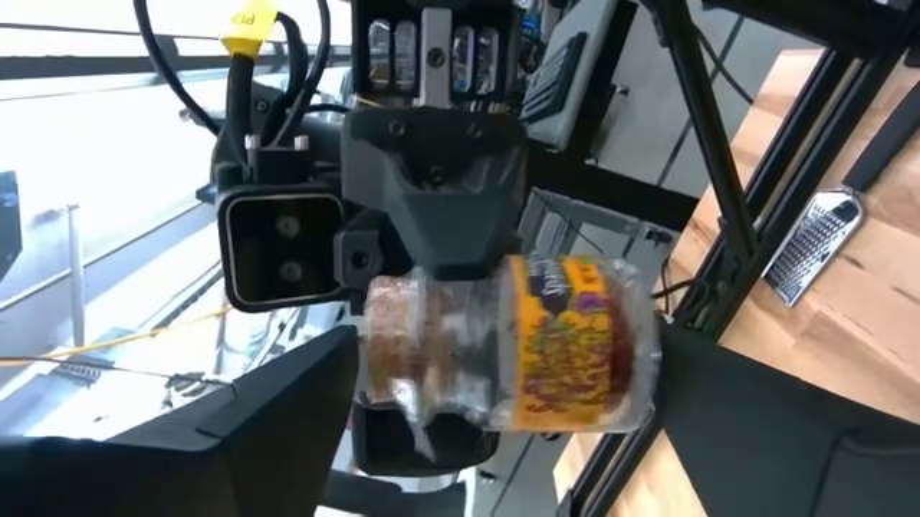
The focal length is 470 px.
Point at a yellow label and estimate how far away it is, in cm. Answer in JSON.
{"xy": [564, 387], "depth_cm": 9.1}
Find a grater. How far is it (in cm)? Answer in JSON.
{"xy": [828, 221], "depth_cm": 43.0}
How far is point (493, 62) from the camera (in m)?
0.165
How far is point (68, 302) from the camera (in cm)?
287.8
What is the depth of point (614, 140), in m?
3.379
